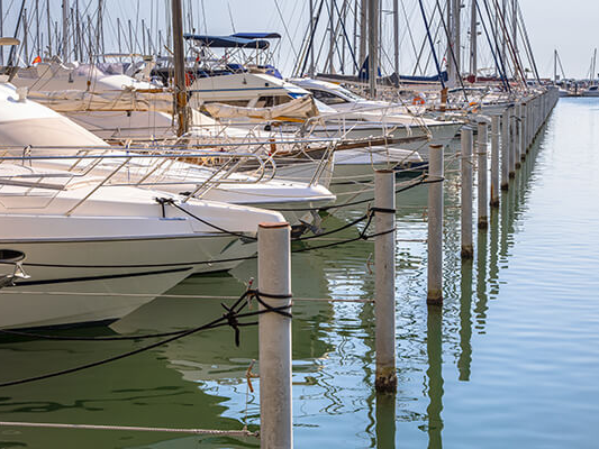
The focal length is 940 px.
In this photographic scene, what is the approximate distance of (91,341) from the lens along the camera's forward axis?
9.48m

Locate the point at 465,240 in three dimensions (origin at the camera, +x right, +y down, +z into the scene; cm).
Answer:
(236, 23, 1323)

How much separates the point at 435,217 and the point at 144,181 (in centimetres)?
354

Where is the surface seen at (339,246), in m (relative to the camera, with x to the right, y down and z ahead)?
(0.66, 0.36, 15.22)

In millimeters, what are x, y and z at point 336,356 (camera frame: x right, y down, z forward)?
(362, 1289, 9130)

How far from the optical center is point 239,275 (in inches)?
486

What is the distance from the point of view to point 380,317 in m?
7.45

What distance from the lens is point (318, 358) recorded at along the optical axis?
908 cm

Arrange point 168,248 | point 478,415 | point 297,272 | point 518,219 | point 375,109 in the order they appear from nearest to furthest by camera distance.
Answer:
point 478,415
point 168,248
point 297,272
point 518,219
point 375,109

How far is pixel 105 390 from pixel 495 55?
123 ft

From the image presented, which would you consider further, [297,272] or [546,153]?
[546,153]

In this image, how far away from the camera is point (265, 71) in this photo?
2676cm

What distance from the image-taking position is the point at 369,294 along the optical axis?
38.5ft

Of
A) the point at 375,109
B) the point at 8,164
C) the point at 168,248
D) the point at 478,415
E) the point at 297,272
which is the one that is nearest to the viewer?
the point at 478,415

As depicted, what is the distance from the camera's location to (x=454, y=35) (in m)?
39.7

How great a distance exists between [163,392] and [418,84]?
104 ft

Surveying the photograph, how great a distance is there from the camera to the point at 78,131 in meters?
12.6

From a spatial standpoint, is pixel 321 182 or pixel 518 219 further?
pixel 518 219

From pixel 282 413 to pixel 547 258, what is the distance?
9402 mm

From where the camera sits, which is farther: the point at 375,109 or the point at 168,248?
the point at 375,109

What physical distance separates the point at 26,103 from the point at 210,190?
3.00 meters

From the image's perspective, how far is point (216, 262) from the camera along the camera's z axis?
9.76 metres

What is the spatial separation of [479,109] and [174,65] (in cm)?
2411
